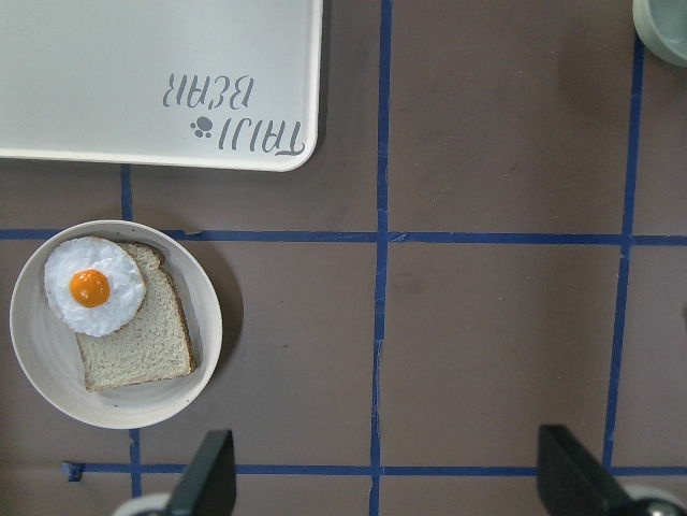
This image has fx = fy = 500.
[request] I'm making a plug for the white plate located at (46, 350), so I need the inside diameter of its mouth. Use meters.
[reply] 0.189m
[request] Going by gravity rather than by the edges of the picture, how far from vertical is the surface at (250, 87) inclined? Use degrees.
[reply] 90 deg
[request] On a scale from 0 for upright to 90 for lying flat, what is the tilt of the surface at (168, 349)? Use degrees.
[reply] 86 deg
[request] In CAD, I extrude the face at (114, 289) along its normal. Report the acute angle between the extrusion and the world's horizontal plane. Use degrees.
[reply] 78 deg
